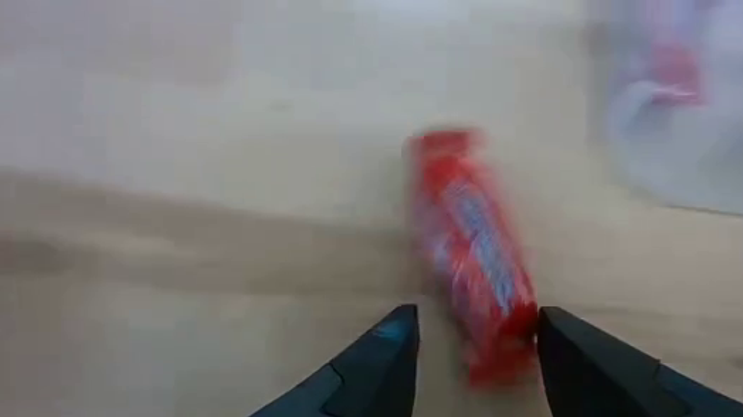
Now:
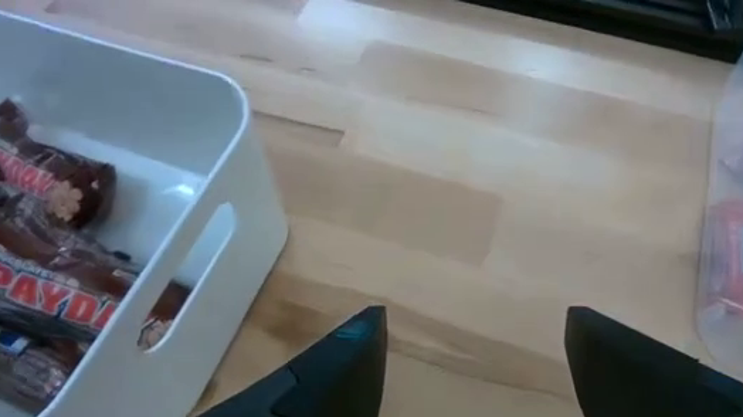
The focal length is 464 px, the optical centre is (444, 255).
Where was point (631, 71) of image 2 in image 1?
out of view
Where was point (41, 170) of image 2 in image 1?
out of view
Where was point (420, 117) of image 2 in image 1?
out of view
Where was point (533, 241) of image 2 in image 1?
[312, 47]
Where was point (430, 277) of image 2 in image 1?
[119, 136]
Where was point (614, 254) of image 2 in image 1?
[454, 51]
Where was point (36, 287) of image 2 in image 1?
out of view
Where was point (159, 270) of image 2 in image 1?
out of view
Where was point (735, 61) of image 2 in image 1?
out of view
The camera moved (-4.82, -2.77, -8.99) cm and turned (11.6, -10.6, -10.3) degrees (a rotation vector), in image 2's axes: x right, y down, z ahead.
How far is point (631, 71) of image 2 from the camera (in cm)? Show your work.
Match in image 1: out of view, so can't triangulate
Depth by eye ≈ 28.1 cm
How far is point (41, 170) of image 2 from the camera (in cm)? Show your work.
Match in image 1: out of view, so can't triangulate
Depth by eye ≈ 21.1 cm
